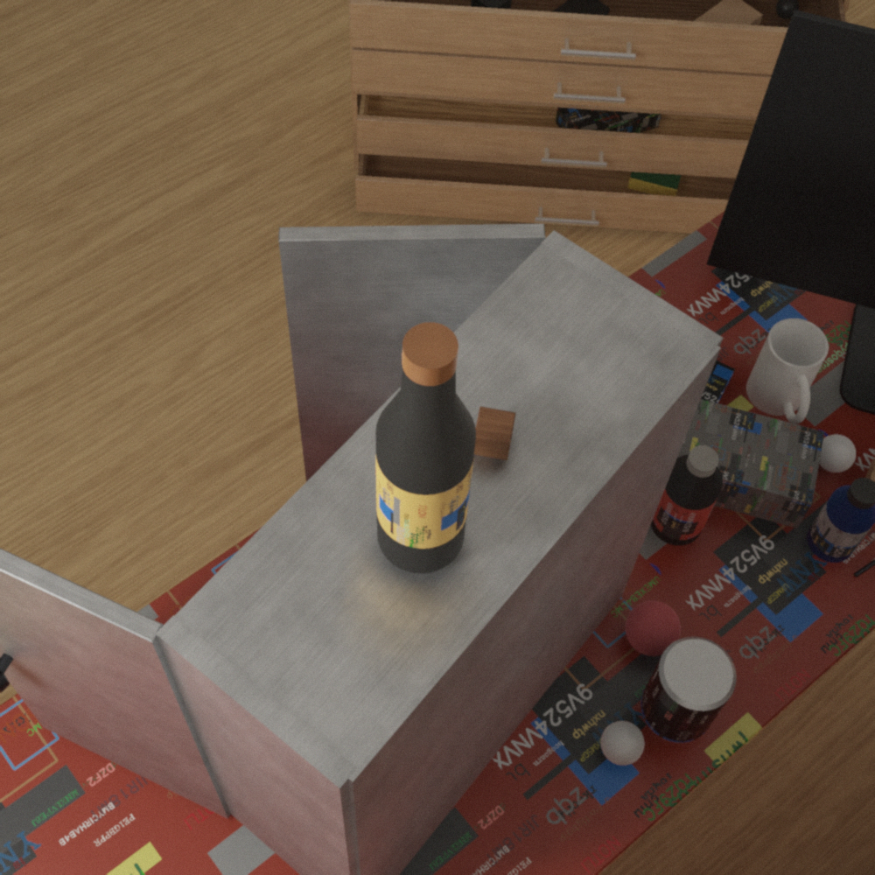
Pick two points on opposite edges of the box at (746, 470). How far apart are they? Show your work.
True size ≈ 10.9 cm
Opposite edges: (736, 511), (762, 415)
Size in the image = √((762 − 736)² + (511 − 415)²) = 99 px
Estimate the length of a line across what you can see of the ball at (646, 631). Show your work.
True size ≈ 5.4 cm
Opposite edges: (632, 644), (671, 609)
Size in the image = √((671 − 632)² + (644 − 609)²) = 52 px
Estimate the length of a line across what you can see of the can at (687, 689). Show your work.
True size ≈ 7.0 cm
Opposite edges: (655, 668), (719, 711)
Size in the image = √((719 − 655)² + (711 − 668)²) = 77 px
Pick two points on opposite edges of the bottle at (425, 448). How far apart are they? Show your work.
True size ≈ 5.8 cm
Opposite edges: (375, 448), (474, 448)
Size in the image = 474 − 375 = 99 px
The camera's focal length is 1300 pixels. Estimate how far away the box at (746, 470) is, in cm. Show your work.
Depth = focal length × true size ÷ size in the image = 1300 × 10.9 ÷ 99 = 143.1 cm
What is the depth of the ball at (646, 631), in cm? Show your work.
Depth = focal length × true size ÷ size in the image = 1300 × 5.4 ÷ 52 = 135.0 cm
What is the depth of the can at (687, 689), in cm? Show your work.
Depth = focal length × true size ÷ size in the image = 1300 × 7.0 ÷ 77 = 118.2 cm
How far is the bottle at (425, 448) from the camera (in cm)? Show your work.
Depth = focal length × true size ÷ size in the image = 1300 × 5.8 ÷ 99 = 76.2 cm
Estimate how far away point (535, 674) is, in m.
1.194
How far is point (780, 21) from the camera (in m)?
2.306
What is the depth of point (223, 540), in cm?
225.6
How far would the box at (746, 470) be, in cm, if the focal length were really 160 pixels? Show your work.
Depth = focal length × true size ÷ size in the image = 160 × 10.9 ÷ 99 = 17.6 cm
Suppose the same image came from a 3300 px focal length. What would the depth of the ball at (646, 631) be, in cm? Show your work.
Depth = focal length × true size ÷ size in the image = 3300 × 5.4 ÷ 52 = 342.7 cm
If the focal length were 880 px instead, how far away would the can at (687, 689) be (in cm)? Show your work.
Depth = focal length × true size ÷ size in the image = 880 × 7.0 ÷ 77 = 80.0 cm
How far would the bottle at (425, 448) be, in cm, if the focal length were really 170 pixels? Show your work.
Depth = focal length × true size ÷ size in the image = 170 × 5.8 ÷ 99 = 10.0 cm
